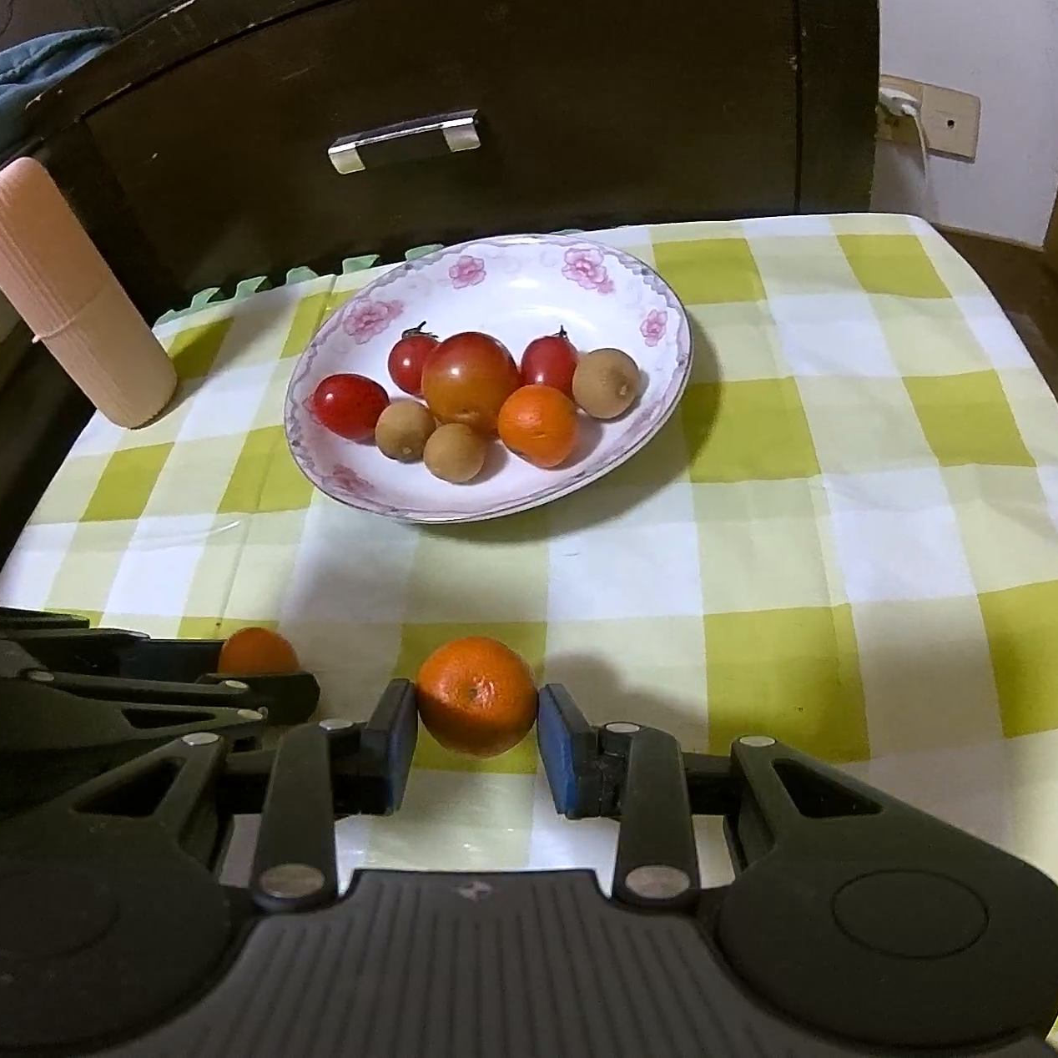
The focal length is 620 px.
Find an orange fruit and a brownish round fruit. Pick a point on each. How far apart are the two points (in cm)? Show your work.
Orange fruit: pixel (475, 690), depth ≈ 13.4 cm
Brownish round fruit: pixel (604, 385), depth ≈ 23.3 cm
Offset across the image ≈ 10.8 cm
Depth offset = 23.3 - 13.4 = 9.9 cm
Distance = √(offset across the image² + depth offset²) = √(10.8² + 9.9²) = 14.7 cm
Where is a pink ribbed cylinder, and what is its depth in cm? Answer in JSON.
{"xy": [20, 227], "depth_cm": 21.9}
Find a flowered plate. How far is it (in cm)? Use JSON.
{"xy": [507, 287], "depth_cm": 30.4}
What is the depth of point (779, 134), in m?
0.253
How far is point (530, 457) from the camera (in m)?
0.235
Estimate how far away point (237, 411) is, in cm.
33.1
